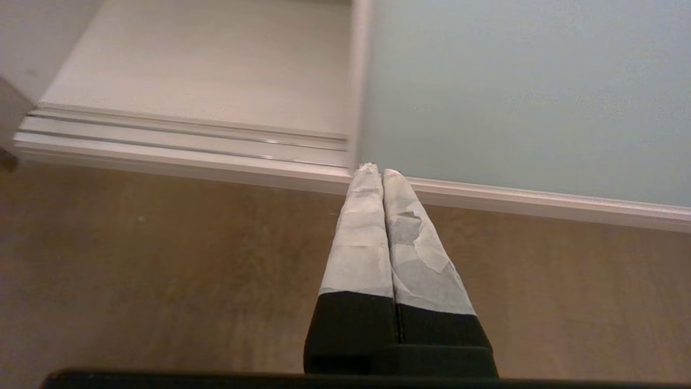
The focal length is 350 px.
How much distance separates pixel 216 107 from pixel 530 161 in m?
0.659

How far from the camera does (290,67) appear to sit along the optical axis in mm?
842

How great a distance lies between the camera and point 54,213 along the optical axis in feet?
2.450

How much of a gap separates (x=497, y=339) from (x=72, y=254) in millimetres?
876

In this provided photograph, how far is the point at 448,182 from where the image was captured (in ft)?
2.339

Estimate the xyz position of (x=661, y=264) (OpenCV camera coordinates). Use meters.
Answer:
(0.692, 0.152, 0.762)

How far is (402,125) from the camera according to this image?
0.565 meters

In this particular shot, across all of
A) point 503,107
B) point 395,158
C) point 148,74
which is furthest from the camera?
point 148,74

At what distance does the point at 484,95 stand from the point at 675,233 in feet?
2.252

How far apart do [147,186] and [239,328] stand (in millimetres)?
388

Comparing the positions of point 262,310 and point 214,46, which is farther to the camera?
point 214,46

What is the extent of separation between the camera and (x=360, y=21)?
15.50 inches

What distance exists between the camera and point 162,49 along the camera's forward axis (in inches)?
33.63

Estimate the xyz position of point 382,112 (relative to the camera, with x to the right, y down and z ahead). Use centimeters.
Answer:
(5.3, -12.8, 53.8)

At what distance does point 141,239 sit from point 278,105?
1.349 feet

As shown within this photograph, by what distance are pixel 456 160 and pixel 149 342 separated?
66.3cm

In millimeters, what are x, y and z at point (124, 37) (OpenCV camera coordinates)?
(-561, -398, 866)

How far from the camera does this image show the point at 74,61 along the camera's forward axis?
2.715 ft

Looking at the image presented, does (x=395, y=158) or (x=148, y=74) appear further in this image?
(x=148, y=74)

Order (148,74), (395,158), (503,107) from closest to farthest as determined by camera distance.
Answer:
1. (503,107)
2. (395,158)
3. (148,74)

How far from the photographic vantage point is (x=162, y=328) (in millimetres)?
658

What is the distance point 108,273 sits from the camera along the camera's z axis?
0.696 m

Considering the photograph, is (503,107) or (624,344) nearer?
(503,107)
